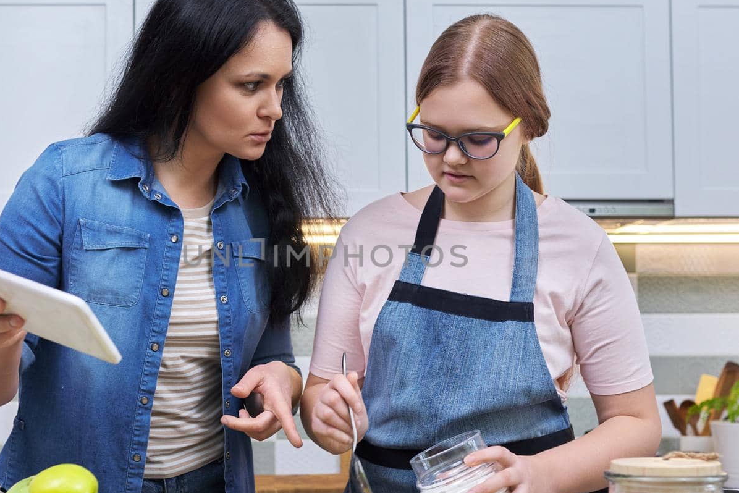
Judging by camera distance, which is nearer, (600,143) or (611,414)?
(611,414)

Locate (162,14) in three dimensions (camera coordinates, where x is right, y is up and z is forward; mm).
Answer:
(-299, 334, 1339)

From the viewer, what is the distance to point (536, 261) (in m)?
1.37

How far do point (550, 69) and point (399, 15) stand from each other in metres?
0.41

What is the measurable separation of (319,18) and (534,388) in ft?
4.47

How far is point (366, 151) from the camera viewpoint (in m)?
2.38

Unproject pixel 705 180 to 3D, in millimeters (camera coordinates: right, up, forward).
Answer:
(859, 169, 2449)

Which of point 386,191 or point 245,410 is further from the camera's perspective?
point 386,191

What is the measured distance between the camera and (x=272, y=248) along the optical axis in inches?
58.4

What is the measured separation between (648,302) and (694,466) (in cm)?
208

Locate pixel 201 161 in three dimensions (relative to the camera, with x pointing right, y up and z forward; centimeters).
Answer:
(-26, 13, 142)

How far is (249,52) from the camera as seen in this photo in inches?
52.6

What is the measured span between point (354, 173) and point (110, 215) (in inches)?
42.5

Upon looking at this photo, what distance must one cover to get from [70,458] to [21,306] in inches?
20.2

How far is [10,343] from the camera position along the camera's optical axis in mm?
1110

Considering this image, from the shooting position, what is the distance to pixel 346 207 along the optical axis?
2333 millimetres

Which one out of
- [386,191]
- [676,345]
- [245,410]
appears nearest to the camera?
[245,410]

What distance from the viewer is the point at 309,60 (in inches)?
93.3

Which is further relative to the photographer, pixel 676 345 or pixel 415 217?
pixel 676 345

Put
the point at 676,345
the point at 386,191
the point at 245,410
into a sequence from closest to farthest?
1. the point at 245,410
2. the point at 386,191
3. the point at 676,345

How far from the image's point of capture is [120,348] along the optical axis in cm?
133

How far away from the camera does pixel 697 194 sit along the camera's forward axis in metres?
2.44

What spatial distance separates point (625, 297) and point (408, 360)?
327mm
